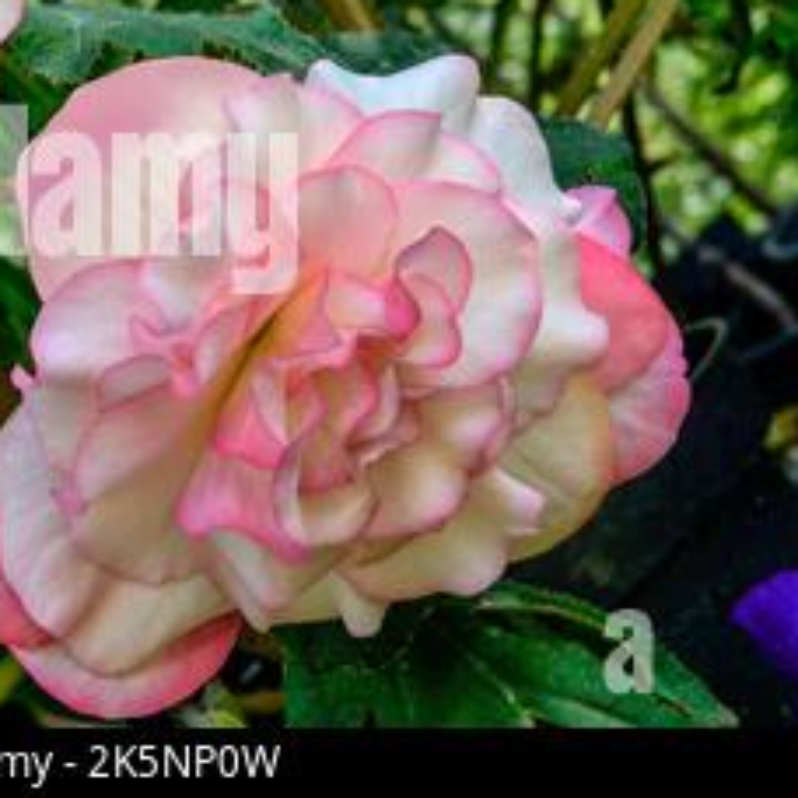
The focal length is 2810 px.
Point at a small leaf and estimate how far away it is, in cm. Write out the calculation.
Pixel: (155, 36)
Edges: (12, 40), (330, 54)
Size in pixels = sqrt((330 - 12)^2 + (54 - 40)^2) = 318 px
Real size: about 5.0 cm
Depth = focal length * real size / size in pixels = 2810 * 5.0 / 318 = 44.2 cm
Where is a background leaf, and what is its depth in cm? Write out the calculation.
Pixel: (484, 670)
Edges: (285, 663), (729, 712)
Size in pixels = sqrt((729 - 285)^2 + (712 - 663)^2) = 447 px
Real size: about 6.9 cm
Depth = focal length * real size / size in pixels = 2810 * 6.9 / 447 = 43.4 cm
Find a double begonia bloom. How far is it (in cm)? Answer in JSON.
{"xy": [302, 379], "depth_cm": 37.8}
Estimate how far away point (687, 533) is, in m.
0.550
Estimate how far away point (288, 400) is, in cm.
37.9
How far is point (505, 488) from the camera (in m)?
0.388
